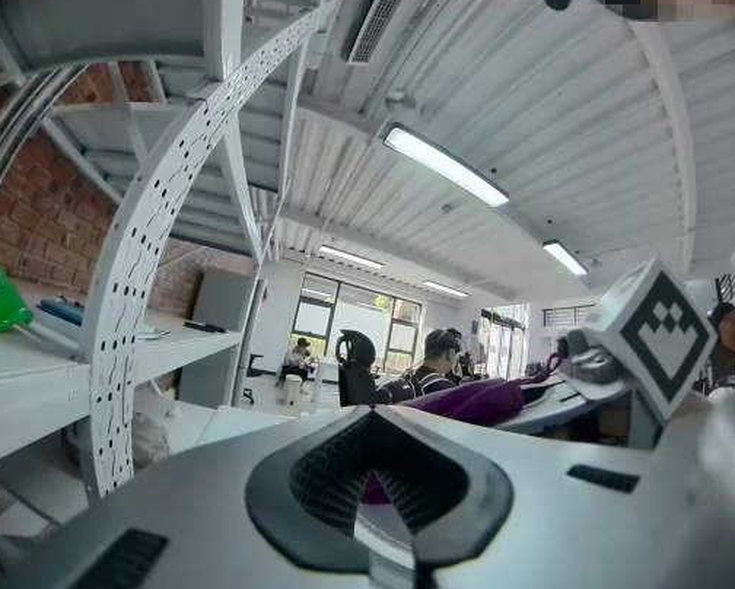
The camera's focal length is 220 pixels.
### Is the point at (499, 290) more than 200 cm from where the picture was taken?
yep

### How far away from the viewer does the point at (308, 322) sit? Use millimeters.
4406 mm

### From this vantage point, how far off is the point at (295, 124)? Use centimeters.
179.1 cm

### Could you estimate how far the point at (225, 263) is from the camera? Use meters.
2.474 m

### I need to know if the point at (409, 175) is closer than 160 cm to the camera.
nope

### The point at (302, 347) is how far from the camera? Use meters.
3.880 m

